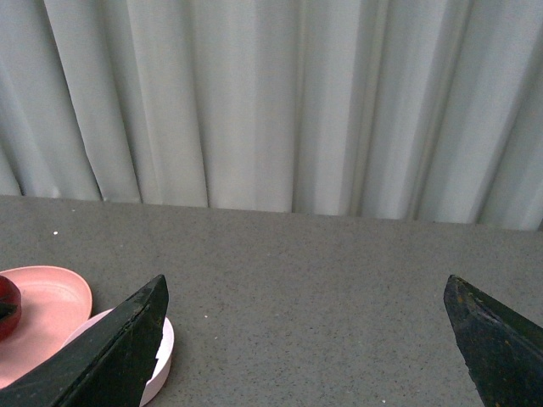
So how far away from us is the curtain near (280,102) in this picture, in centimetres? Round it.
about 58cm

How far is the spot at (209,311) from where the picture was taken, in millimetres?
about 467mm

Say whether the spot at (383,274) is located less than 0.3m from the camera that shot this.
no

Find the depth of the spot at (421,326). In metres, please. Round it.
about 0.45m

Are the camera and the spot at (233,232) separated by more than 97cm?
no

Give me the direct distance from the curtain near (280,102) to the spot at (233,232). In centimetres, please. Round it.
about 25cm

